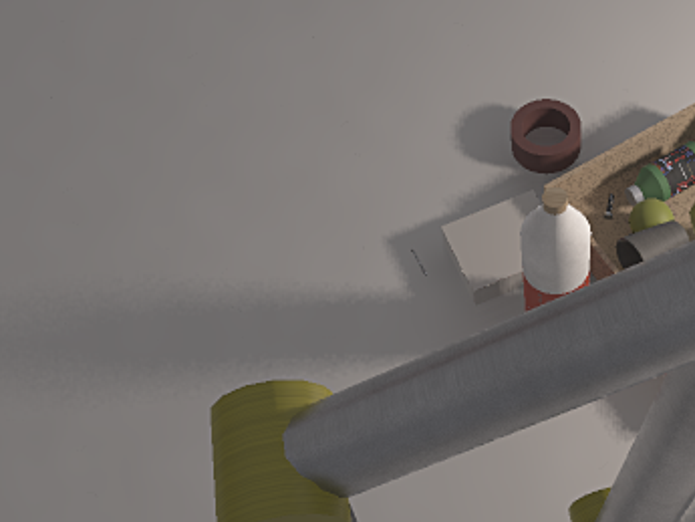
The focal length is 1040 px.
please estimate depth for the bottle near x=554, y=250
(in centimeters) A rough figure will do. Format: JSON
Answer:
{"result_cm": 123}
i need the depth for the spot at pixel x=691, y=140
(in centimeters) A rough figure will do. Format: JSON
Answer:
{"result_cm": 157}
Would the spot at pixel x=220, y=140 be farther from the viewpoint than the box near x=490, y=246? Format: JSON
Answer:
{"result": true}
Estimate how far from the lens the cup near x=649, y=242 is. (in centimeters) A rough figure will do. Format: JSON
Answer:
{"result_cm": 138}
Tell me the distance between the camera and the spot at pixel x=528, y=113. (in centimeters) A rough figure will do. Format: JSON
Answer:
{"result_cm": 160}
So how far away from us is the spot at pixel x=432, y=1 in this picture, in centimeters? A rough figure will do. Format: JSON
Answer:
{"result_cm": 182}
